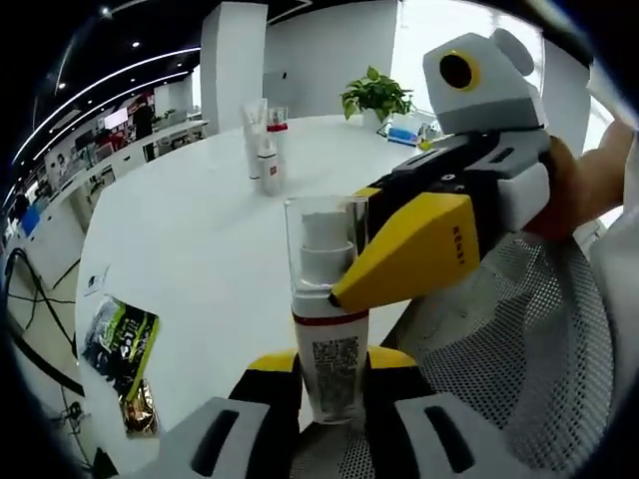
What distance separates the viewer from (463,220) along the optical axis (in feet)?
0.165

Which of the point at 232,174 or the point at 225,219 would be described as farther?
the point at 232,174

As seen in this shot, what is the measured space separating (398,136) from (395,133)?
0.75 inches

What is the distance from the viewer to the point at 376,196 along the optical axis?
0.096 metres

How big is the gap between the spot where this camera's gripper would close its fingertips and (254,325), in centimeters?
10.3

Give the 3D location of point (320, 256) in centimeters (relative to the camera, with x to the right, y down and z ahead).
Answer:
(-0.2, 0.1, 6.5)

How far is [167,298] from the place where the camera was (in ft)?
0.657

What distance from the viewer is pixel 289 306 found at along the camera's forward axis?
0.704 feet

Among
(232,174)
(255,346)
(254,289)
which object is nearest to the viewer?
(255,346)

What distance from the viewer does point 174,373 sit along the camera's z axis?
140 millimetres

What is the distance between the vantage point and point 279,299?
0.722ft

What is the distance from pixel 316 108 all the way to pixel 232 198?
2881 millimetres

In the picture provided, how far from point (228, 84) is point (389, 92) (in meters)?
2.167

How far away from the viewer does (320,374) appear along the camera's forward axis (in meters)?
0.079

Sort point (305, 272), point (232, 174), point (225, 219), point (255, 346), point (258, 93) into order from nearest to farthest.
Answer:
point (305, 272)
point (255, 346)
point (225, 219)
point (232, 174)
point (258, 93)

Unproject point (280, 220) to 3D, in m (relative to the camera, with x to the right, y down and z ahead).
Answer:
(-0.078, -0.052, 0.326)

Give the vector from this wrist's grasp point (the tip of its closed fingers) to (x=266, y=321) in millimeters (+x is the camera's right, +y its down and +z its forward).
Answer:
(-61, 19, 75)

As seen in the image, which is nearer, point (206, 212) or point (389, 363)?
point (389, 363)

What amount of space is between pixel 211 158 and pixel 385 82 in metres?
0.933

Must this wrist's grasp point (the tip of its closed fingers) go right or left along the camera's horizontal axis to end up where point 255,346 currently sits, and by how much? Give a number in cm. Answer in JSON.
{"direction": "left", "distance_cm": 6.7}

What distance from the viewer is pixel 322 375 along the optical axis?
7.9 cm

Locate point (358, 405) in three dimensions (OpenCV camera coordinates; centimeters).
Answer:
(1.6, 8.3, 9.3)

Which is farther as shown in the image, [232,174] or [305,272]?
[232,174]

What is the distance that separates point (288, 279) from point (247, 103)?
11.89 inches

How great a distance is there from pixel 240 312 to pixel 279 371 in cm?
14.1

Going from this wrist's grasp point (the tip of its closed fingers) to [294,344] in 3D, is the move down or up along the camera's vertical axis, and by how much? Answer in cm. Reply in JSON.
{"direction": "down", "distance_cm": 3.6}

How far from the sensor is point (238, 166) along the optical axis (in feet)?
1.662
